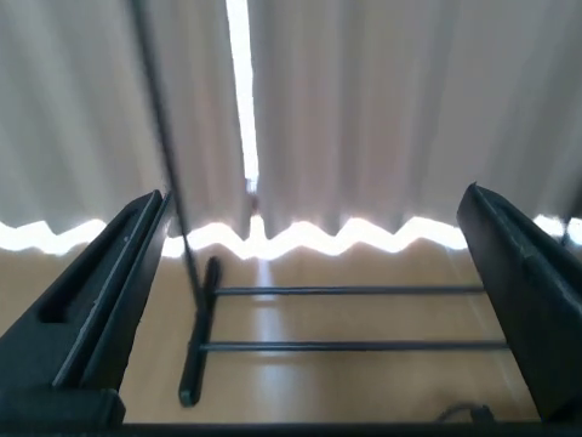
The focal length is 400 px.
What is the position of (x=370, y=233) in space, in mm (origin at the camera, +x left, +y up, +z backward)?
(-221, -40, -1122)

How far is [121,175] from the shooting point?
3.384 feet

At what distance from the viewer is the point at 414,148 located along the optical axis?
3.113ft

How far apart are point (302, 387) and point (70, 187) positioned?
2.667 ft

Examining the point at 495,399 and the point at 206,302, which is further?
the point at 206,302

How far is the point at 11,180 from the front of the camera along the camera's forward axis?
3.428 feet

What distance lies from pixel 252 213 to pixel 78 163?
47.4 centimetres

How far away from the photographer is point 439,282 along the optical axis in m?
1.007

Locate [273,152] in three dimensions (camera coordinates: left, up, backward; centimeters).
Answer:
(4.5, 16.3, -96.3)

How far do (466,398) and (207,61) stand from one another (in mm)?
863

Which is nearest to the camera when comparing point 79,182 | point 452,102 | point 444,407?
point 444,407

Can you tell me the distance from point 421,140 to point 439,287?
1.189 ft

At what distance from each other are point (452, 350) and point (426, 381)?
0.101m

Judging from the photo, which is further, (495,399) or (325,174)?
(325,174)

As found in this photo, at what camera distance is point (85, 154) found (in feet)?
3.262

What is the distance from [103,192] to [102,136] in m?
0.174

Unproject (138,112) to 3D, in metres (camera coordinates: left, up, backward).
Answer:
(0.354, 0.248, -0.909)

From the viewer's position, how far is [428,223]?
3.642 ft

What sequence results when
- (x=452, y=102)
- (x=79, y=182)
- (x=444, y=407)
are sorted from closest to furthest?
(x=444, y=407) → (x=452, y=102) → (x=79, y=182)

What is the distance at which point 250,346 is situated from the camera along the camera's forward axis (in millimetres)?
858

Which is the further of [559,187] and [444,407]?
[559,187]

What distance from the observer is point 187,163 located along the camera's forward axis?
1.001 metres

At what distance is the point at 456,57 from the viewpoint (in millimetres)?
837
